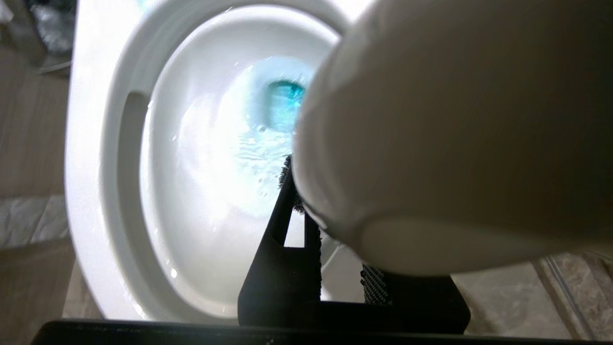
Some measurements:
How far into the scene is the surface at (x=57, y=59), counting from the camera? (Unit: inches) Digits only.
17.9
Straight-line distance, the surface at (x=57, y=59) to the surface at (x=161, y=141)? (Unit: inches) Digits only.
9.2
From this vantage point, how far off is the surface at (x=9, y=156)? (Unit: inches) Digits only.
22.8
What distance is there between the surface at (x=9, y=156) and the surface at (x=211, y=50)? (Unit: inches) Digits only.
19.8
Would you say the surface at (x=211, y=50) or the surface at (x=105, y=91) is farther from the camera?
surface at (x=211, y=50)
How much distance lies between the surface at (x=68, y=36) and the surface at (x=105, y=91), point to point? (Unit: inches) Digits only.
11.1
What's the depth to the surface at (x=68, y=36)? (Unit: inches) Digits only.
19.1
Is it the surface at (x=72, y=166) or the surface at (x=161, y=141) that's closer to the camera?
surface at (x=72, y=166)
